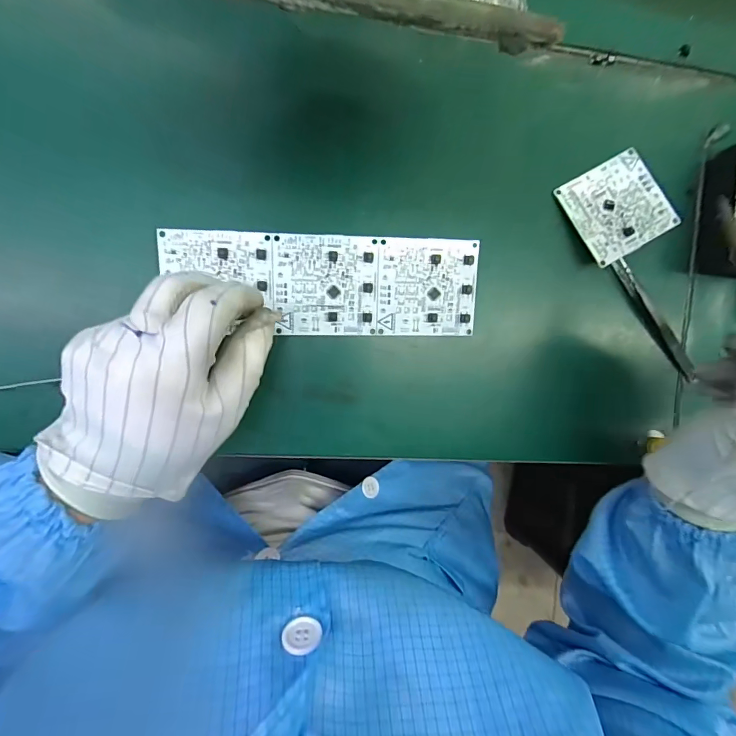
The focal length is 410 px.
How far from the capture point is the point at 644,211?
0.303m

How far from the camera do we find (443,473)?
44.7 cm

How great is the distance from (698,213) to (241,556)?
43.5cm

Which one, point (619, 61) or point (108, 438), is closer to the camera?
point (108, 438)

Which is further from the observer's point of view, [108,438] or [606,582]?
[606,582]

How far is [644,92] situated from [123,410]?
408 millimetres

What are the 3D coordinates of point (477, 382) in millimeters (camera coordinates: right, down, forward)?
(122, 16, 459)

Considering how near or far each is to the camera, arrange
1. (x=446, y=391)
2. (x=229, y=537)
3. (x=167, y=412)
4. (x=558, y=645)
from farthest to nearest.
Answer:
1. (x=446, y=391)
2. (x=558, y=645)
3. (x=229, y=537)
4. (x=167, y=412)

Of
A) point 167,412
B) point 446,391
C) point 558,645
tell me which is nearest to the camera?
point 167,412

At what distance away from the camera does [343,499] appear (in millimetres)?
372

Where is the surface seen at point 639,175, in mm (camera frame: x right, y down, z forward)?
(201, -142, 305)

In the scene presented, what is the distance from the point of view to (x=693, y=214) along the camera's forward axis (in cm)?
32.1

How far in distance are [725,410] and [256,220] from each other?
329mm

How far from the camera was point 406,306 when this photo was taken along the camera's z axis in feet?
0.953

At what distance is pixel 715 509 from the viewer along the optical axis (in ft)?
0.767

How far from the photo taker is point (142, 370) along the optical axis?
0.621ft

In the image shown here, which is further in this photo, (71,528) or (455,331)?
(455,331)

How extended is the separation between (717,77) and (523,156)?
0.547 feet

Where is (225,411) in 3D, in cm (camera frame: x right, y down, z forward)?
(-7.5, 2.3, 21.8)

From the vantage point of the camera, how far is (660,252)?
1.084ft

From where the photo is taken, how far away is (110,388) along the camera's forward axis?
0.633 ft

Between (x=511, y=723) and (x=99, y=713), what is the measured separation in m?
0.189

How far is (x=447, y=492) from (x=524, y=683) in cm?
22.8
